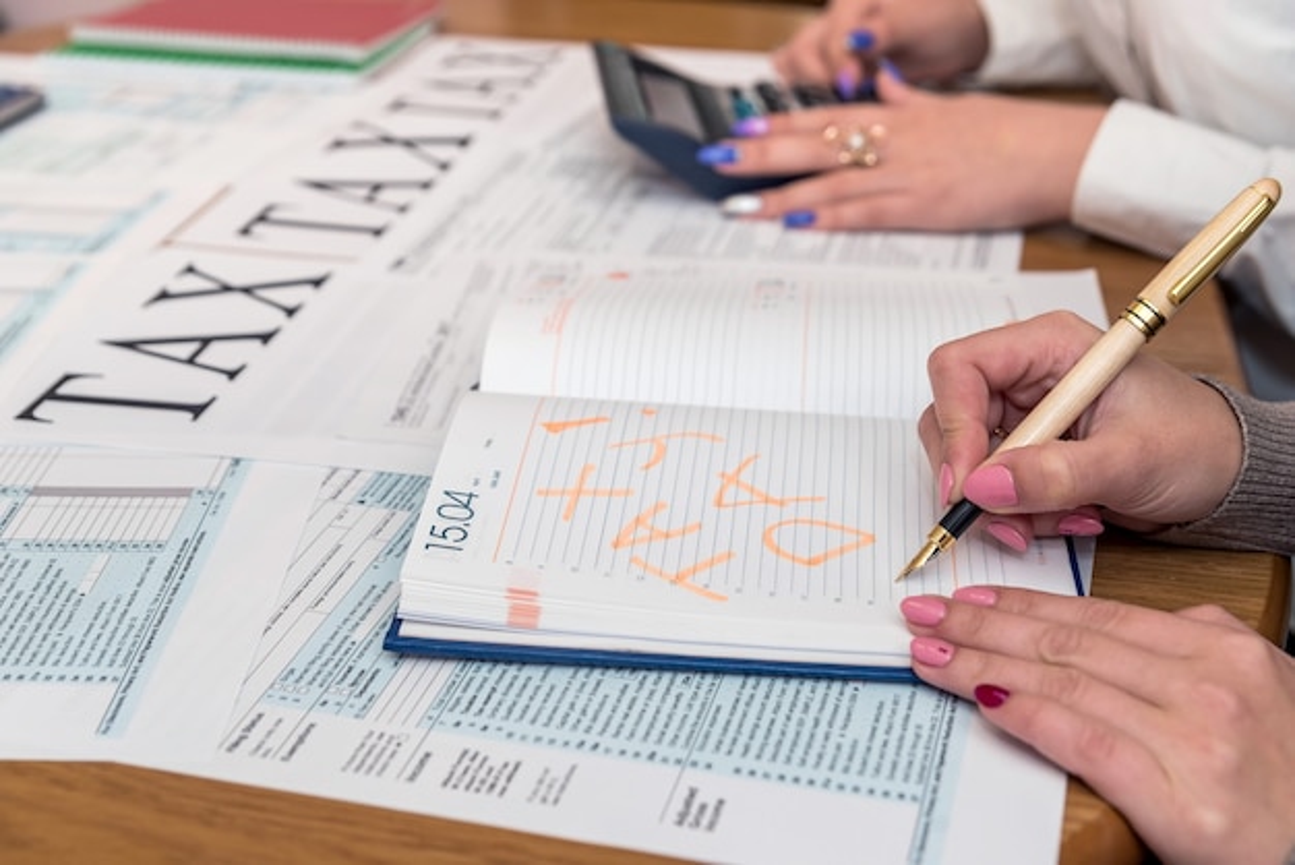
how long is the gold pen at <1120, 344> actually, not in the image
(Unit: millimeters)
~152 mm.
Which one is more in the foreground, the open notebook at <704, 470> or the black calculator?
The open notebook.
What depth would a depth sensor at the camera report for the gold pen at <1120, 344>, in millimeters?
~602 mm.
